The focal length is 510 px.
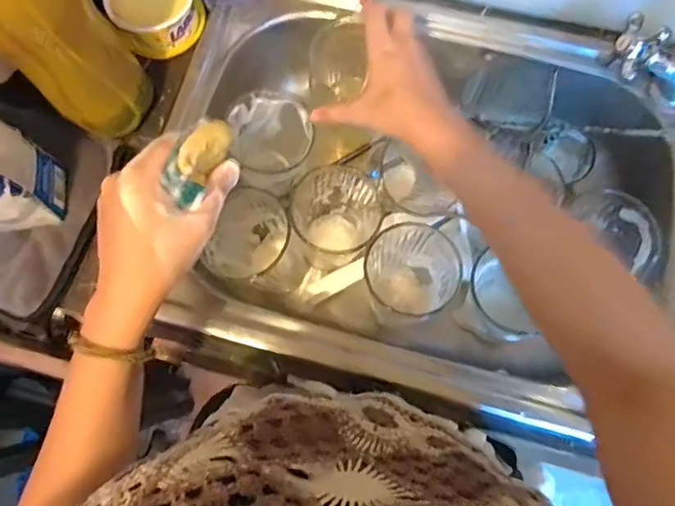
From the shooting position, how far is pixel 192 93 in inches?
20.27

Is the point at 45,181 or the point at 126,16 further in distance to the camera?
the point at 126,16

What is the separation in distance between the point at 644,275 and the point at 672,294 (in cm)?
2.7

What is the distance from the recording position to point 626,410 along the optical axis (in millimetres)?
268

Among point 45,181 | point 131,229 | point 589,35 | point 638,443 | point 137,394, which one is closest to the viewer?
point 638,443

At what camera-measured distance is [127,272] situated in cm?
32.7

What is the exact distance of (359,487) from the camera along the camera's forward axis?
25.3cm

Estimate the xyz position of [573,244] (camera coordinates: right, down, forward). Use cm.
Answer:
(14.6, -0.6, 31.7)

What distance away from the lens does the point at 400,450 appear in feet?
1.019

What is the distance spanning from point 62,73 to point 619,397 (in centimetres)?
44.4

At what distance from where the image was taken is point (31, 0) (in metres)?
0.337

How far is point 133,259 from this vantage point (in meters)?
0.326

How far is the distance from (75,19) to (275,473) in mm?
345

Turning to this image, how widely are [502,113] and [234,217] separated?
0.325 m

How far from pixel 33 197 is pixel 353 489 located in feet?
1.169

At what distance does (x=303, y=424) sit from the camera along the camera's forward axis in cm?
30.3

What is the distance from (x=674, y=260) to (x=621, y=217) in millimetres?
57

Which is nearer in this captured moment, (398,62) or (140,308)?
(140,308)

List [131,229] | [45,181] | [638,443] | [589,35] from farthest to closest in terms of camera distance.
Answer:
[589,35] → [45,181] → [131,229] → [638,443]

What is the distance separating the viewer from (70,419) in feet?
1.109

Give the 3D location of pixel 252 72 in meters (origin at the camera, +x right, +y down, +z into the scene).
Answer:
(-0.094, -0.201, 0.551)

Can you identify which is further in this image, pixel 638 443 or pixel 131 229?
pixel 131 229

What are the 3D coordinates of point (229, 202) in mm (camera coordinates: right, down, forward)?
(-116, -55, 542)
